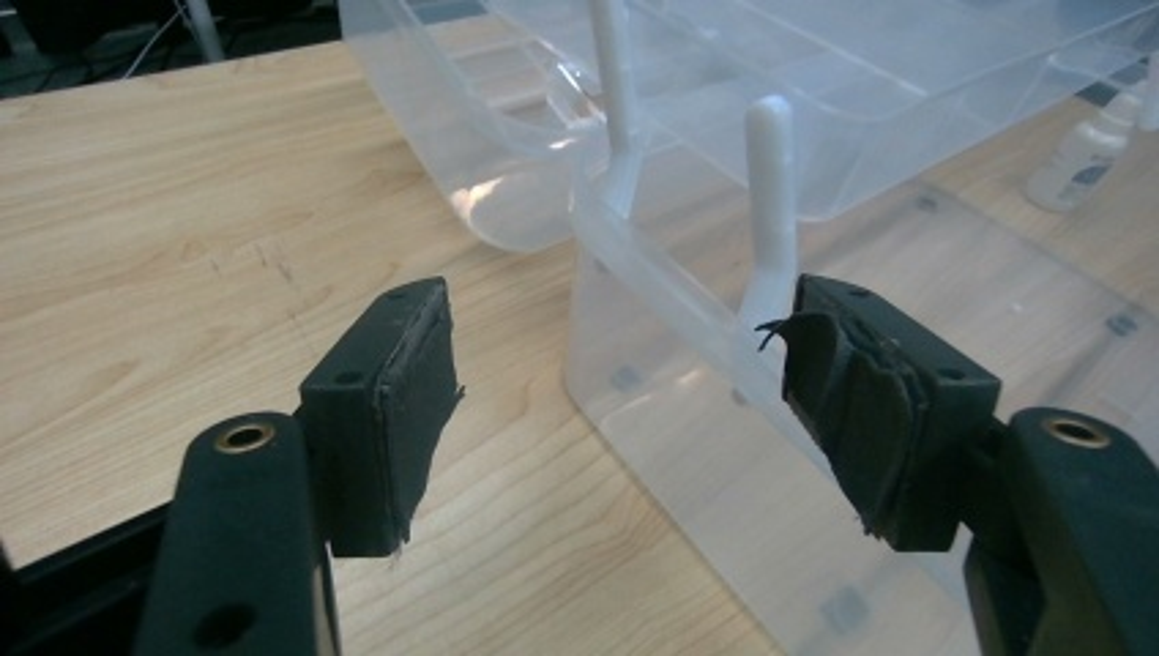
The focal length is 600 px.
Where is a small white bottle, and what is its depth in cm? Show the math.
Location: (1059, 184)
Edge pixels: (1069, 135), (1109, 168)
Span in the image = √((1109 − 1069)² + (168 − 135)²) = 52 px
Physical span ≈ 3.0 cm
Depth = focal length × physical span ÷ span in the image = 600 × 3.0 ÷ 52 = 34.6 cm
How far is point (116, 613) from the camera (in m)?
0.061
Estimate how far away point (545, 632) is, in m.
0.191
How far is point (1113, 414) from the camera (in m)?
0.276
